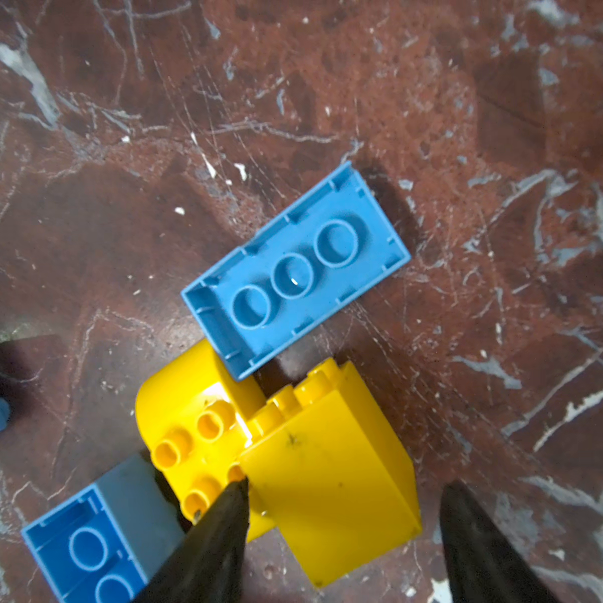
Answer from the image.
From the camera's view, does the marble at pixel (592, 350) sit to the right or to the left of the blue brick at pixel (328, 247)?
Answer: right
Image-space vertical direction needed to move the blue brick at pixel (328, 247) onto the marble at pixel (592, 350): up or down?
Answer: down
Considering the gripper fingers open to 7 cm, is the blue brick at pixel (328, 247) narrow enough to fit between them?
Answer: yes
